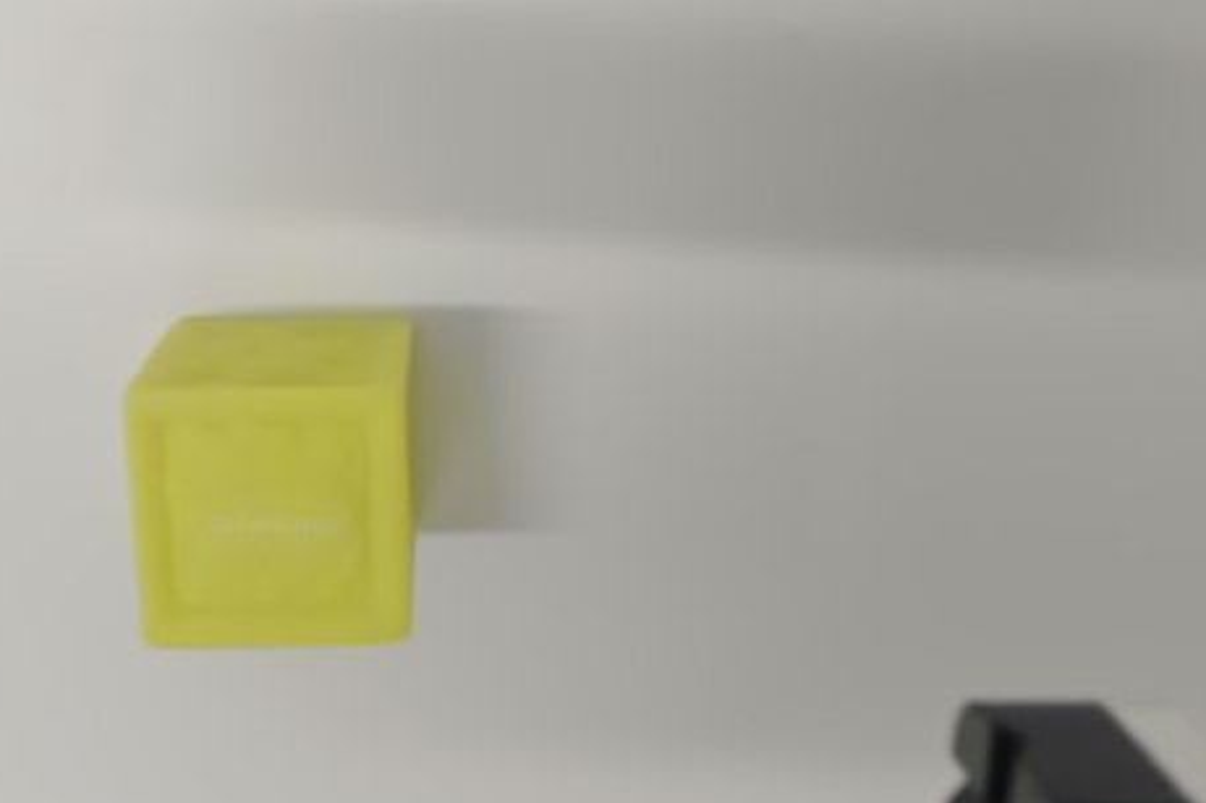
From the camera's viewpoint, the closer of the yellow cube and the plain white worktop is the yellow cube.
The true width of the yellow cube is 5.4cm.
